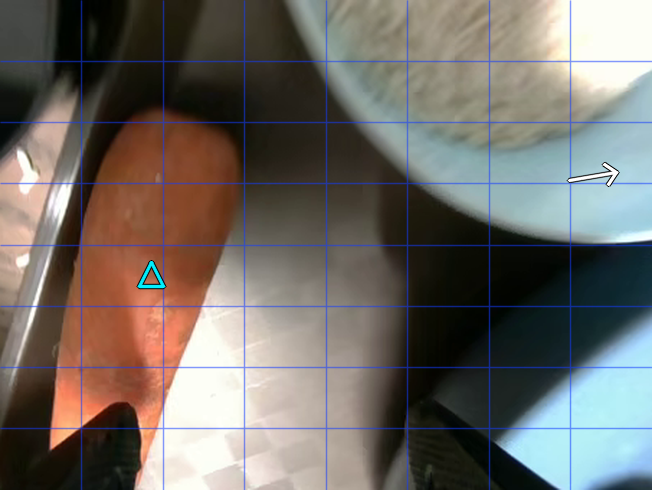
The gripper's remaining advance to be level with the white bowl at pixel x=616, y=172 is 1.8 centimetres.
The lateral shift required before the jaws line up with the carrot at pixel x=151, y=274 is 2.3 centimetres to the left.
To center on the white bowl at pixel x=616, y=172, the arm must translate right.
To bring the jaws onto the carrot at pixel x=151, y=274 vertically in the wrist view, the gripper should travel 2.9 centimetres up.
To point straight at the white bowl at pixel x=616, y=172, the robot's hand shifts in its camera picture up.
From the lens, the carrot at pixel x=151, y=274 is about 9.2 centimetres away.
